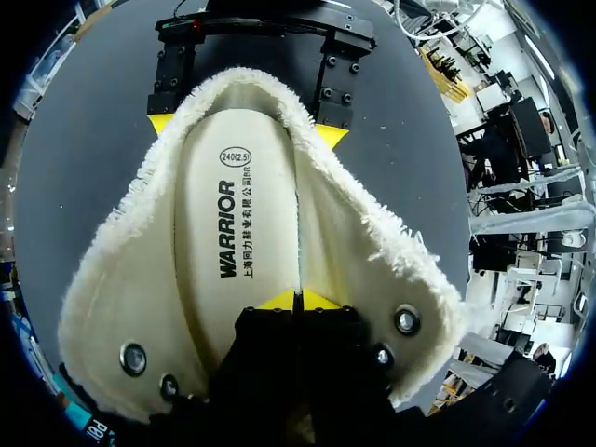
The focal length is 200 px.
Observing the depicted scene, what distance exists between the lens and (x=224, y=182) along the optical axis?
9.5 cm

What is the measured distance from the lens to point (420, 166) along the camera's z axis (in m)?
0.165

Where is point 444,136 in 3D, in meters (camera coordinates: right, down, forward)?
(0.187, -0.106, 0.187)

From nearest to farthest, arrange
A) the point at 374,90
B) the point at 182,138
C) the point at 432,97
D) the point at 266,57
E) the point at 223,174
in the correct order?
1. the point at 182,138
2. the point at 223,174
3. the point at 266,57
4. the point at 374,90
5. the point at 432,97

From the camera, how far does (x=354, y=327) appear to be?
67 mm

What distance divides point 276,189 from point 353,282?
0.062m

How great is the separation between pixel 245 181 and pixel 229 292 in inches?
2.32

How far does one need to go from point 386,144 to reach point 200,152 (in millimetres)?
148

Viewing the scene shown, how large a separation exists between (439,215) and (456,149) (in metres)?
0.118

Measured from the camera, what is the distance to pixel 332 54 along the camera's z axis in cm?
8.1

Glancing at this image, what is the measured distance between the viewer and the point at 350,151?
0.469 feet

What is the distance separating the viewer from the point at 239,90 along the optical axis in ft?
0.285

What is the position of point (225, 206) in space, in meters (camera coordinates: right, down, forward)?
(-0.038, -0.006, 0.095)

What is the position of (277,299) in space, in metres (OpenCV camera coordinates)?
(-0.012, 0.043, 0.097)

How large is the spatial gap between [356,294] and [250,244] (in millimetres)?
57

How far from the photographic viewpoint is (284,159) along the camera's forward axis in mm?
106

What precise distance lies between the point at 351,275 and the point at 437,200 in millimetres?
158

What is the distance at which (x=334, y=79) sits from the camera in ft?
0.291

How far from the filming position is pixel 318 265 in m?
0.102

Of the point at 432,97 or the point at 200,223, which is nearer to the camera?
the point at 200,223

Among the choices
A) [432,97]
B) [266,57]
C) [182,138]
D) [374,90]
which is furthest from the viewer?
[432,97]

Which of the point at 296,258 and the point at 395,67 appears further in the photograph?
the point at 395,67

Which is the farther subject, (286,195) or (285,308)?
(286,195)
